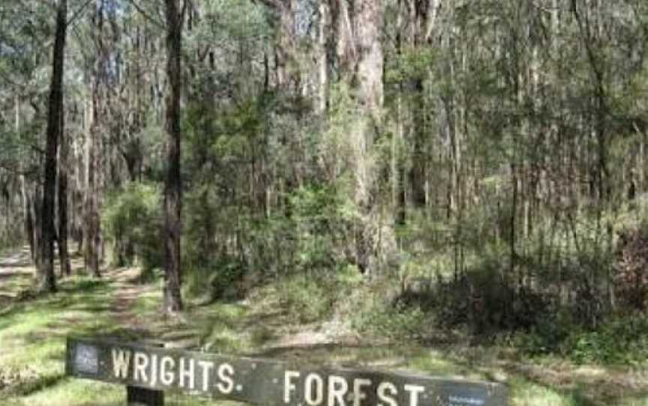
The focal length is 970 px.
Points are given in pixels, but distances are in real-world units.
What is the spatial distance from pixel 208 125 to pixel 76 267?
19154 millimetres

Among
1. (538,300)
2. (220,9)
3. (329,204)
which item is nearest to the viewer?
(538,300)

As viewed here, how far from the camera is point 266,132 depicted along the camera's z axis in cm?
2327

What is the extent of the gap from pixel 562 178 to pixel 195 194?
1256cm

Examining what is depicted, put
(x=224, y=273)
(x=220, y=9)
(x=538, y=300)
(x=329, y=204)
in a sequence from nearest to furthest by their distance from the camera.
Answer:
(x=538, y=300) → (x=329, y=204) → (x=224, y=273) → (x=220, y=9)

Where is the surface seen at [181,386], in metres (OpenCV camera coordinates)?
(-0.93, 1.20, 6.32)

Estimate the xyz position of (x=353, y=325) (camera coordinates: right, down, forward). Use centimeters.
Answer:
(49, 203, 1598)

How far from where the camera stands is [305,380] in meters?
5.70

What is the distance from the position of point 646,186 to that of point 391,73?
185 inches

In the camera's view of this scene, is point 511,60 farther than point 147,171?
No

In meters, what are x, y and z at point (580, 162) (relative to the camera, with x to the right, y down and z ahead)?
(3.92, -0.62, 14.77)

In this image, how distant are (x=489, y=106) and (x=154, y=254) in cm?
1793

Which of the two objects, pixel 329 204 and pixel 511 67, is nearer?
pixel 511 67

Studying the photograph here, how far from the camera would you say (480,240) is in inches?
592

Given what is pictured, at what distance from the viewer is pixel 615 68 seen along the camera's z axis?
14805 millimetres

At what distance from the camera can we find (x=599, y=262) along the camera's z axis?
14023 millimetres

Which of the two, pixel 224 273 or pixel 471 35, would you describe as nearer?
pixel 471 35

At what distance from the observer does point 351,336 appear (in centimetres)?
1547

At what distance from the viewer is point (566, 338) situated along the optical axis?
1332cm

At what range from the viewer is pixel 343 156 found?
17141mm

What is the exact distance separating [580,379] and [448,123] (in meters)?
5.17

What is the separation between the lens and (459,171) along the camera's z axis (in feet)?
51.0

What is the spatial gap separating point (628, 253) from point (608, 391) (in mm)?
3851
